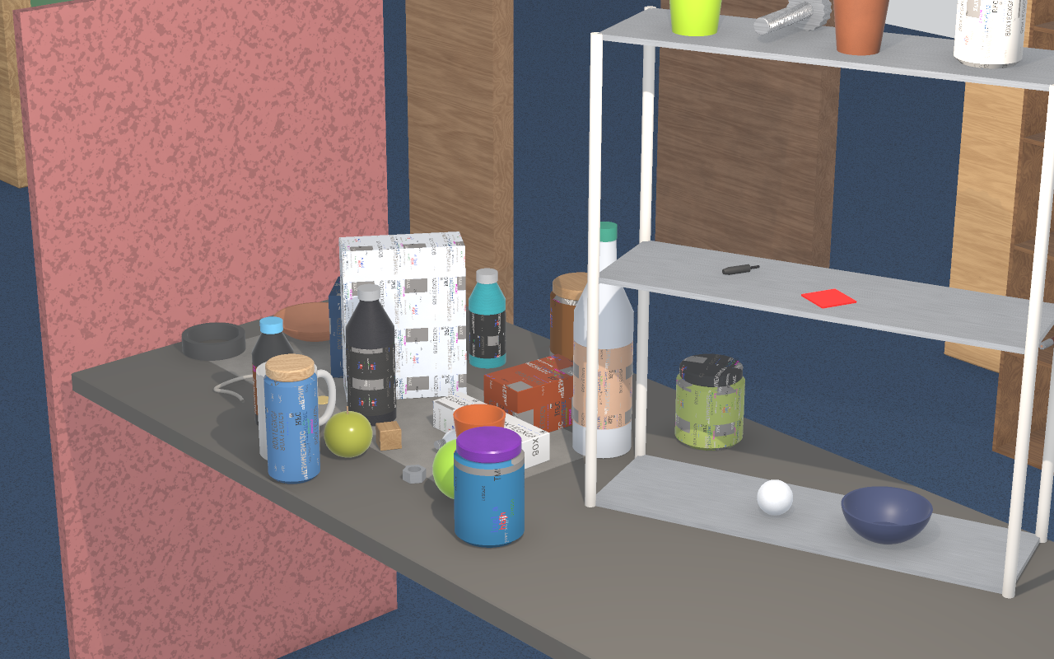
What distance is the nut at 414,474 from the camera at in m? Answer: Around 2.60 meters
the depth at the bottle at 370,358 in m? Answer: Around 2.73 meters
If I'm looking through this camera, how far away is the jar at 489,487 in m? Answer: Around 2.41 meters
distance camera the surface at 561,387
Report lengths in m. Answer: Around 2.73 meters
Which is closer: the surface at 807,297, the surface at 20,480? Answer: The surface at 807,297
